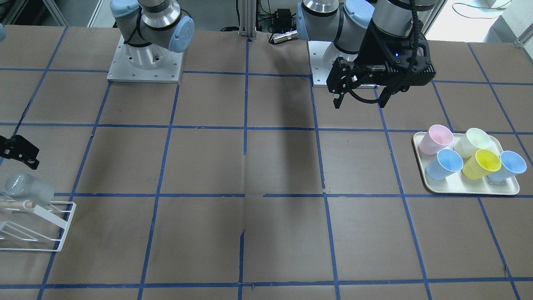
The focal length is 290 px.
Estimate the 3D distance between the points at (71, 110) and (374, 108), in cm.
104.1
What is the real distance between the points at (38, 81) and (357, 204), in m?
1.163
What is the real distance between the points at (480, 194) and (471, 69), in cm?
56.1
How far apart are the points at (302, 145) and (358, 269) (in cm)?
39.8
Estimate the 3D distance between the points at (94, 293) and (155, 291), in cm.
14.7
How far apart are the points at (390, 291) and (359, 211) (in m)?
0.214
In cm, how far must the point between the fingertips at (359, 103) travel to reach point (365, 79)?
7.9
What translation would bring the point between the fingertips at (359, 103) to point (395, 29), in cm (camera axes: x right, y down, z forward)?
-0.1, -7.6, -16.6
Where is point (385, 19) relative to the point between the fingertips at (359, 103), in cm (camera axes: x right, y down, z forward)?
-1.5, -9.0, -16.5
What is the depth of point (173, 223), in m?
0.801
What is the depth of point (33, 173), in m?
0.858
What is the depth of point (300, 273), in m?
0.751
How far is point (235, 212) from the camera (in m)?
0.825
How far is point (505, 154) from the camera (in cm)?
87.8
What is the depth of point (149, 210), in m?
0.818
